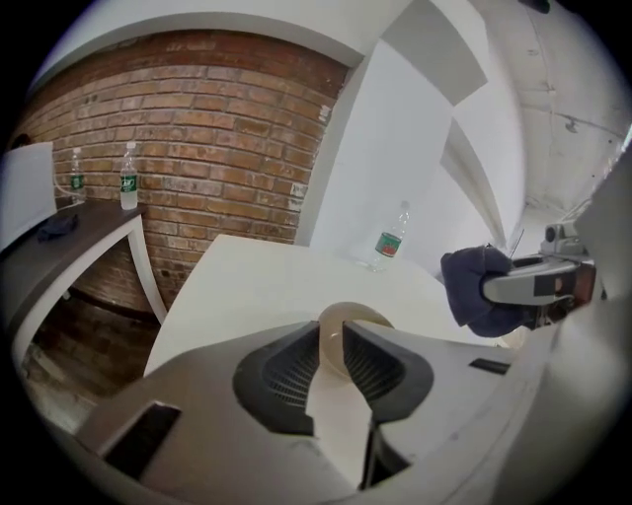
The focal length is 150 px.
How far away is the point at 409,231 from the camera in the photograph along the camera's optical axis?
55.0cm

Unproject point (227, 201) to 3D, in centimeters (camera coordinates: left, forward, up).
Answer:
(34.2, 47.0, 17.2)

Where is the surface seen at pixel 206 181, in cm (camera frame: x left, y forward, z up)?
(39.9, 41.2, 23.3)

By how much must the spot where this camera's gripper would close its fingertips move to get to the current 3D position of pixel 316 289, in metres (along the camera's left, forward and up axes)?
(0.020, 0.183, -0.028)

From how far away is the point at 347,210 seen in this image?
17.05 inches

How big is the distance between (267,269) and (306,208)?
301 mm

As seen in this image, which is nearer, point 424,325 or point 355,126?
point 424,325

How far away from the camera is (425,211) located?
80.4cm

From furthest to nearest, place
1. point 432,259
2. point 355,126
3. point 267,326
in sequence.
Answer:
point 432,259
point 355,126
point 267,326

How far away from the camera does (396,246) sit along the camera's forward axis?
0.394 meters

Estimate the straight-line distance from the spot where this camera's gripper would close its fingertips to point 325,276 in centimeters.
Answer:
23.2

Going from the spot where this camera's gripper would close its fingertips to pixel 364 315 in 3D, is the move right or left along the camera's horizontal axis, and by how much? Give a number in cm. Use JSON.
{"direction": "right", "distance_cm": 5.5}

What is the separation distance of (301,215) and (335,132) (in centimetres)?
31.4

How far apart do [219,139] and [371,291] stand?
652mm

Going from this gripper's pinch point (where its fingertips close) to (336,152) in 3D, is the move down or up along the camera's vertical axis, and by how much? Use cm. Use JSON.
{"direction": "up", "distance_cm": 31.4}

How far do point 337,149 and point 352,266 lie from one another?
0.331m

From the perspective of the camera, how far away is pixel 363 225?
0.472m

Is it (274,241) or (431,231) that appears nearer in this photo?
(274,241)

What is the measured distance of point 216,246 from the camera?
0.981ft

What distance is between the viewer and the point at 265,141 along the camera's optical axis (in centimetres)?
41.9

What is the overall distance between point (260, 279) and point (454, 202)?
1335mm

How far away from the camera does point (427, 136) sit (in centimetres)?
38.5

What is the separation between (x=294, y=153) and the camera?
18.52 inches

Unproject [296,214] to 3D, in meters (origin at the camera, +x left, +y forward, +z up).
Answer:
(0.102, 0.580, 0.139)

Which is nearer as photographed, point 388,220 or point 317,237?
point 317,237

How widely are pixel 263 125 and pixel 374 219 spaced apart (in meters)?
0.492

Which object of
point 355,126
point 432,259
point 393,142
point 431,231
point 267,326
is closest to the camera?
point 267,326
